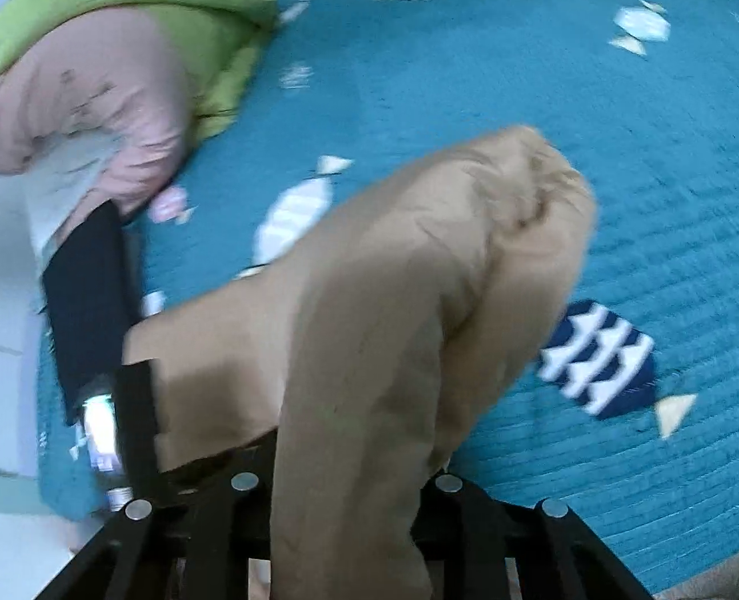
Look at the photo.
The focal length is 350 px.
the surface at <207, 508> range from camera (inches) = 2.4
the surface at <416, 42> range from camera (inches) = 13.6
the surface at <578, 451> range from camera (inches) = 6.6
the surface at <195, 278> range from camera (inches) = 15.0
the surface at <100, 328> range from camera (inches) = 13.5
